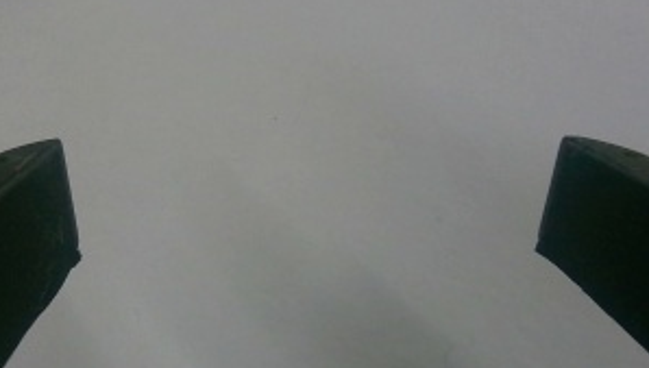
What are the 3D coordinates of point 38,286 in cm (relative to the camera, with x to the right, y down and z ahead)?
(-4.7, 1.7, 7.3)

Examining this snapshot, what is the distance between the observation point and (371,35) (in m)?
0.213

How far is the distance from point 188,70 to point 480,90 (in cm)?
12.2

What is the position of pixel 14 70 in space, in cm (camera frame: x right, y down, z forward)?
(-14.3, -5.2, 20.2)

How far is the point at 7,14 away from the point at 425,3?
0.213 meters

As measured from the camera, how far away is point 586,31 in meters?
0.214

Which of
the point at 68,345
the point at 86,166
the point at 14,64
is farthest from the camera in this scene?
the point at 14,64

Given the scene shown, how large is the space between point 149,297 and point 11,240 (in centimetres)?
8.4

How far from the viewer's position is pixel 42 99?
192mm

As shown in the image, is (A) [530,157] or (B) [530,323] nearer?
(B) [530,323]

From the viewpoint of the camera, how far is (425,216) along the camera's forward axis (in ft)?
0.533

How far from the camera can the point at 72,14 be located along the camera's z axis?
8.88 inches

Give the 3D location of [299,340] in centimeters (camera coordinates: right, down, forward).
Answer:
(-0.8, 4.5, 13.9)

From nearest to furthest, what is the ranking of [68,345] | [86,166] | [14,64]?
[68,345], [86,166], [14,64]

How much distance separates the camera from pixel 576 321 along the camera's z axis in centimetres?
14.4

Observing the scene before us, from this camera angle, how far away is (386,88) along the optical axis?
195 mm

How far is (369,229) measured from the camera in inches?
6.28

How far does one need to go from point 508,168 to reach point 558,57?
0.066 meters

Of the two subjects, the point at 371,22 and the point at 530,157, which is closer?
the point at 530,157

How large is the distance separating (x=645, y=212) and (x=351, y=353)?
85 mm

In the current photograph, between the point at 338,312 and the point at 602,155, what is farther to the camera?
the point at 338,312

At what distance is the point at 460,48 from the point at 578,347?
0.407ft

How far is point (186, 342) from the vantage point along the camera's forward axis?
138mm
